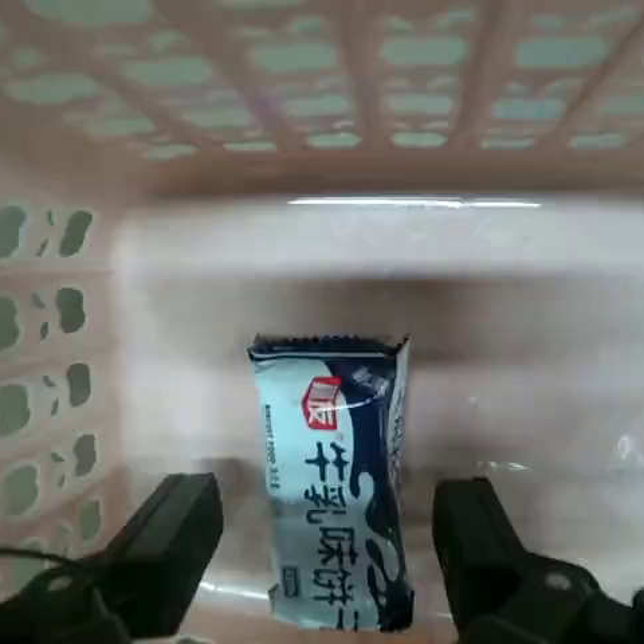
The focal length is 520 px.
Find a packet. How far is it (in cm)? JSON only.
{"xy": [330, 392], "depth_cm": 15.0}
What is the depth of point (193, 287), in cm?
16.6
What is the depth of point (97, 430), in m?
0.161
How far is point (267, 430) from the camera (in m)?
0.153
